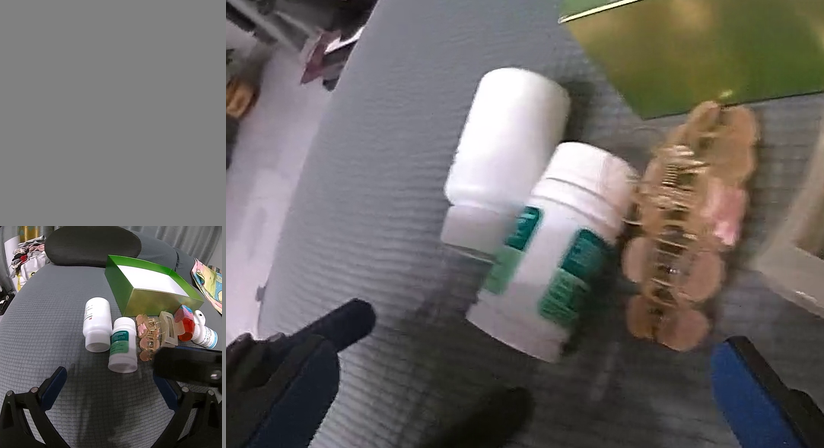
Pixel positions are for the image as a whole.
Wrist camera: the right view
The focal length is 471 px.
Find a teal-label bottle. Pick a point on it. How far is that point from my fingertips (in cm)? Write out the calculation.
Where the fingertips would meet: pixel (527, 335), depth ~ 12.9 cm
Teal-label bottle: pixel (550, 249), depth ~ 16.1 cm
Forward = object depth - fingertip depth = 16.1 - 12.9 = 3.2 cm
Right of the fingertips ~ 0.8 cm
Down from the fingertips ~ -2.2 cm
Distance = sqrt(forward**2 + right**2 + down**2) = sqrt(3.2**2 + 0.8**2 + (-2.2)**2) = 4.0 cm
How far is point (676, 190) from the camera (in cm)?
15.3
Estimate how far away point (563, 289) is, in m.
0.160
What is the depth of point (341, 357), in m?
0.246
